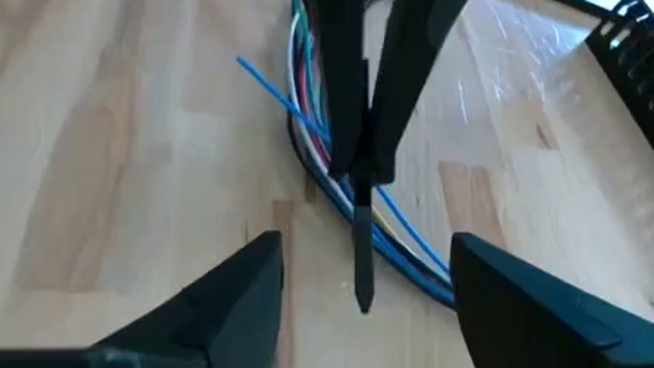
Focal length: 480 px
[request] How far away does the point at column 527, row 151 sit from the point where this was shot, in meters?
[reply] approximately 0.277 m
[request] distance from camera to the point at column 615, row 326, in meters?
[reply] approximately 0.064 m
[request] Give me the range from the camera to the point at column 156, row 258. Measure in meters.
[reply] approximately 0.184 m
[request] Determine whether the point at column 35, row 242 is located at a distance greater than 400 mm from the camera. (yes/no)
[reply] no
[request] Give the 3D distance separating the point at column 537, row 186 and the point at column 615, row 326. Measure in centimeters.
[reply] approximately 21.6 cm
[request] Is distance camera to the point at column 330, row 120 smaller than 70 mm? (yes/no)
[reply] no
